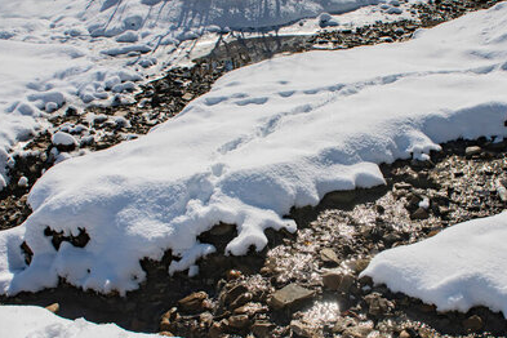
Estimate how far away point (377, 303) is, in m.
2.547
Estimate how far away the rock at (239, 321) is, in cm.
250.8
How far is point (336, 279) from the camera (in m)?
2.703
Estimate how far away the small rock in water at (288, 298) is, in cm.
262.1
